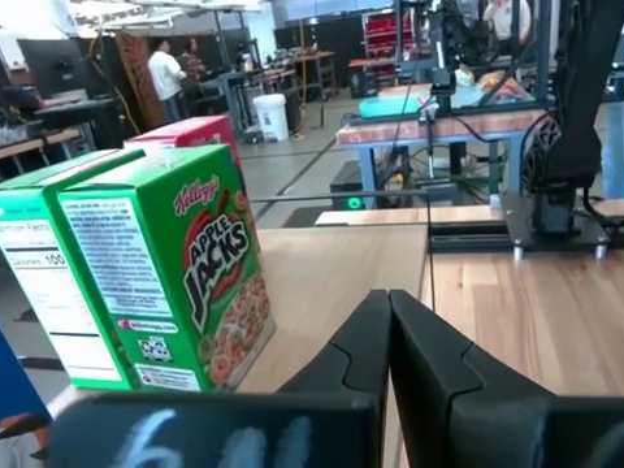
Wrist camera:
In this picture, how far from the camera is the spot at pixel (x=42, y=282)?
It's roughly 0.220 meters from the lens.

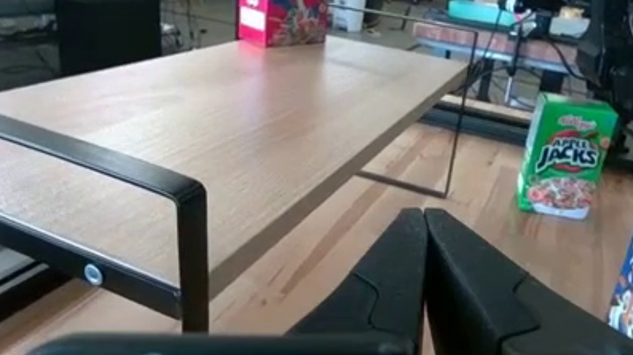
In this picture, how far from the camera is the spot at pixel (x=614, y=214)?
It's roughly 0.535 meters from the lens.

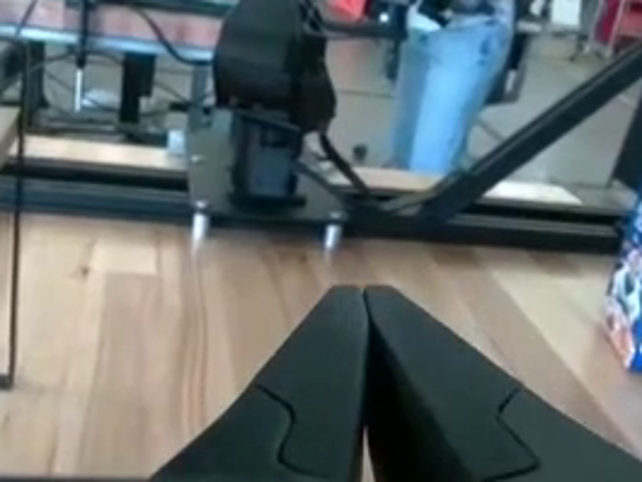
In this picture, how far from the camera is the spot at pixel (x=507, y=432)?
It's roughly 0.067 meters from the lens.

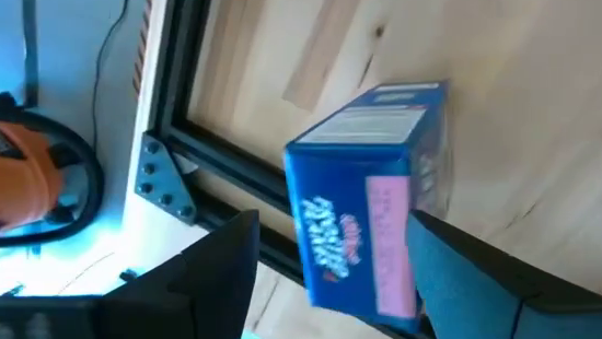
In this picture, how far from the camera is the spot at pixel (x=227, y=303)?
It's roughly 0.075 meters from the lens.

